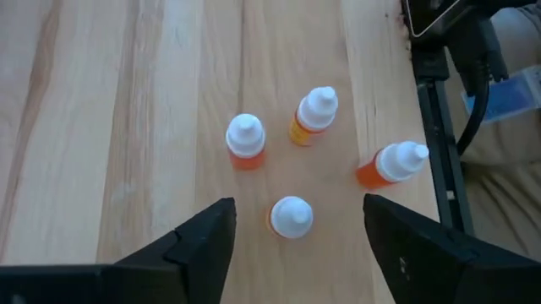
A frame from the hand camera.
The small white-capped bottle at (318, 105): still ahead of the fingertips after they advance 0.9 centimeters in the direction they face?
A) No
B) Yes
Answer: B)
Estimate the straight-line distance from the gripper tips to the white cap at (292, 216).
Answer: 0.8 centimeters
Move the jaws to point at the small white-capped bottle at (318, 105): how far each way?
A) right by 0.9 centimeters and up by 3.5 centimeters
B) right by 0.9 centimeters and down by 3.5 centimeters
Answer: A)
